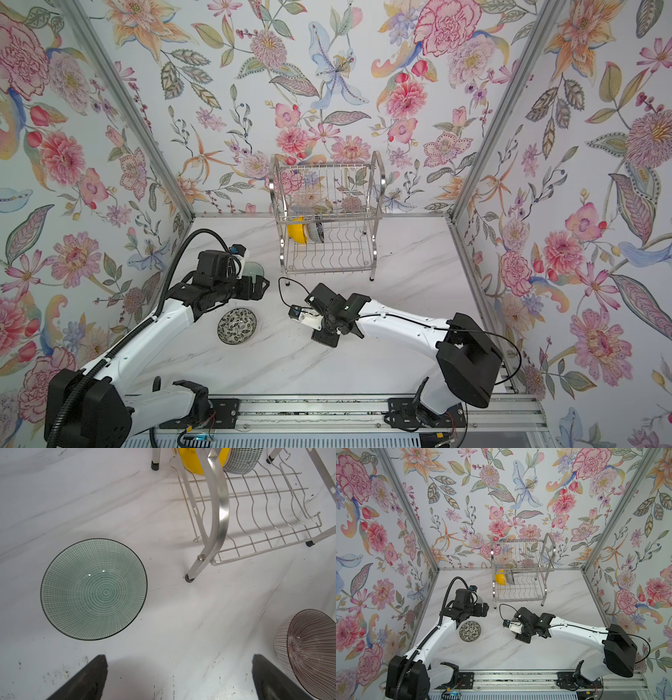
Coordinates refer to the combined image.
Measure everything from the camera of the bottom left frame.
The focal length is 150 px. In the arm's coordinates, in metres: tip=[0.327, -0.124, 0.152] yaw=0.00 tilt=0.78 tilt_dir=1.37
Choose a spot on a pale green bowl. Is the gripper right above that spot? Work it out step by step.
Pale green bowl: pixel (94, 589)
Where the gripper would land: (159, 643)
Offset right in the image ≈ -0.097 m
Offset up in the image ≈ 0.070 m
Image right, in the arm's axes = (cos(yaw), sin(yaw)) = (cos(0.00), sin(0.00)) = (1.000, 0.000)
Image up, in the arm's axes = (-sin(yaw), cos(yaw)) = (0.000, 1.000)
Move = offset right × image right + offset up × image up = -0.097 × (1.000, 0.000) + 0.070 × (0.000, 1.000) = (-0.097, 0.070) m
New position = tip + move = (0.327, -0.124) + (-0.097, 0.070) = (0.230, -0.054) m
Distance to move = √((-0.097)² + 0.070²) = 0.120 m
Lined up (within 0.02 m)? 0.120 ≥ 0.02, so no
